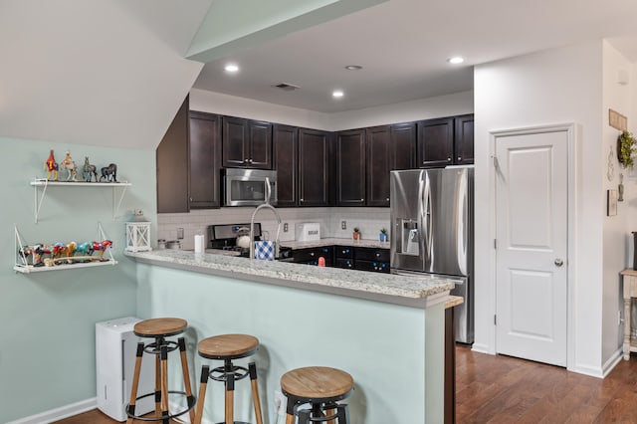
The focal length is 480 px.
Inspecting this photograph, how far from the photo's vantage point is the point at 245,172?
17.9 feet

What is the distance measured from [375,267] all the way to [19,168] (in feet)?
12.9

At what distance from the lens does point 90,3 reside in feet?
8.43

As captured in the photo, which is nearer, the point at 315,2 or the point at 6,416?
the point at 315,2

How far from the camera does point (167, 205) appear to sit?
3.83 m

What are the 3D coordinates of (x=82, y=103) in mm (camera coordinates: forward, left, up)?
(3014, 1471, 678)

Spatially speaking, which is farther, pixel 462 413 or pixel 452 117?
pixel 452 117

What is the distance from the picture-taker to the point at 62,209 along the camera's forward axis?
3.20 m

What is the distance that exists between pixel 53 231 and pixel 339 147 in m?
4.11

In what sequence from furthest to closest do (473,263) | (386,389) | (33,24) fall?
(473,263)
(33,24)
(386,389)

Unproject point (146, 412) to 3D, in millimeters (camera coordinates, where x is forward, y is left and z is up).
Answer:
(3232, 1146, -1338)

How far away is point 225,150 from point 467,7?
9.98 feet

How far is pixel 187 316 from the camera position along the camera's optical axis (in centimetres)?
316

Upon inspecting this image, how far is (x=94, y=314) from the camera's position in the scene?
11.2ft

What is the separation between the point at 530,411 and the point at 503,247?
4.98ft

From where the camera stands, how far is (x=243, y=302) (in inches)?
110

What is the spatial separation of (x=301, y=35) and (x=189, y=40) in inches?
36.0

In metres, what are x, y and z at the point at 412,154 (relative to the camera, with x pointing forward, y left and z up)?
(5.80, -1.13, 0.69)

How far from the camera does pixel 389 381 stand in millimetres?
2105

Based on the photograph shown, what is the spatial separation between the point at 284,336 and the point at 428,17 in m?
2.29

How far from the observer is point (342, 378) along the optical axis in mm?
2049

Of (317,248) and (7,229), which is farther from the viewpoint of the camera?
(317,248)

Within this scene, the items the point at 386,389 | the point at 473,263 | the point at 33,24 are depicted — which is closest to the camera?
the point at 386,389
